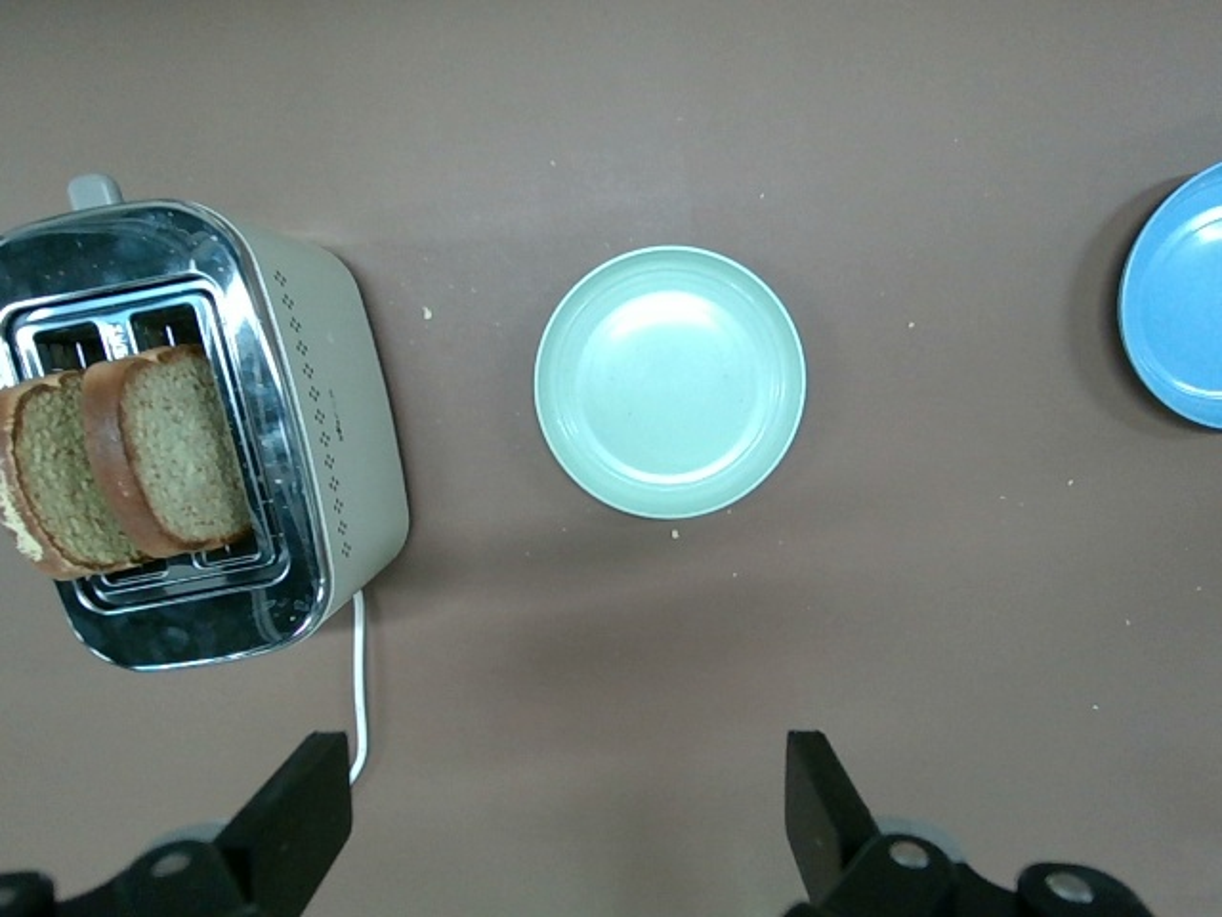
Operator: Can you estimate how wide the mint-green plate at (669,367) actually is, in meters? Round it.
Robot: About 0.20 meters
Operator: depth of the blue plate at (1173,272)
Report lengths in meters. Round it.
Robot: About 0.54 meters
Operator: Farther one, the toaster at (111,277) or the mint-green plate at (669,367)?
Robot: The mint-green plate
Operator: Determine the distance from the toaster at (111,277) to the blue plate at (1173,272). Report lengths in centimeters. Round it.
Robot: About 69 centimeters
